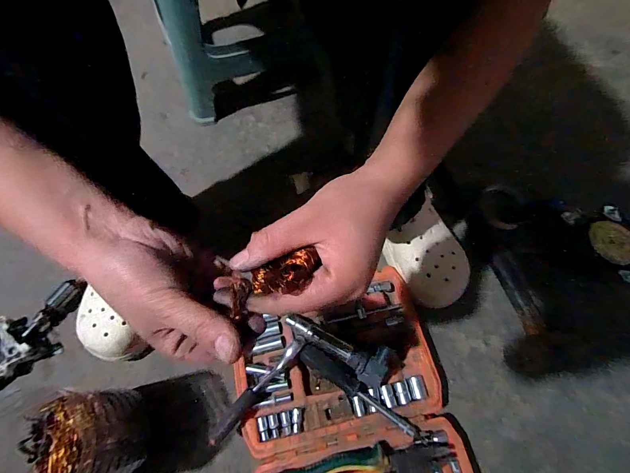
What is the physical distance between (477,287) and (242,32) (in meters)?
0.651

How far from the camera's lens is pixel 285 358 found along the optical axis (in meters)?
0.395

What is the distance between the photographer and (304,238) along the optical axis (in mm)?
197

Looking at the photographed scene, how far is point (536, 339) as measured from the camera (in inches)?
17.12

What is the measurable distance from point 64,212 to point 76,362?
0.337m

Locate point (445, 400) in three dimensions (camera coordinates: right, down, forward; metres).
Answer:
(0.167, 0.209, 0.409)

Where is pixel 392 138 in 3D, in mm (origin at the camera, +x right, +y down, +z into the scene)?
(57, -72, 237)

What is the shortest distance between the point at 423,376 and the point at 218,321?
32.3 centimetres

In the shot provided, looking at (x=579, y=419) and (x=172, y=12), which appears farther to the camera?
(x=172, y=12)

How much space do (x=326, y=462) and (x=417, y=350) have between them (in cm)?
17.2

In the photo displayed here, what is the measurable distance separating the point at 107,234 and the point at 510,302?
49.8cm

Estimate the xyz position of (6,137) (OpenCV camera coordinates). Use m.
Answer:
(-0.214, -0.069, 0.223)

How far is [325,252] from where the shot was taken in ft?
0.640

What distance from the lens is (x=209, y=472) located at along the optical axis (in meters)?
0.387

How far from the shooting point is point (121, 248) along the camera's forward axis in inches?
7.94

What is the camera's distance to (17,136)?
0.227m

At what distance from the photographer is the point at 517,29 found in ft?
0.828

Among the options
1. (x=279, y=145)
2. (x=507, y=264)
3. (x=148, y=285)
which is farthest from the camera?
(x=279, y=145)

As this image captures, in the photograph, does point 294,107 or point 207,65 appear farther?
point 294,107

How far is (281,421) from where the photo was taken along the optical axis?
387mm

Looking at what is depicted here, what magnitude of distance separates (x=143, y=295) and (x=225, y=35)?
643 millimetres

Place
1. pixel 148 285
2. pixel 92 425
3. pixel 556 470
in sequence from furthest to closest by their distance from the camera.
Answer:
1. pixel 556 470
2. pixel 92 425
3. pixel 148 285

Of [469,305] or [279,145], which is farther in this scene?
[279,145]
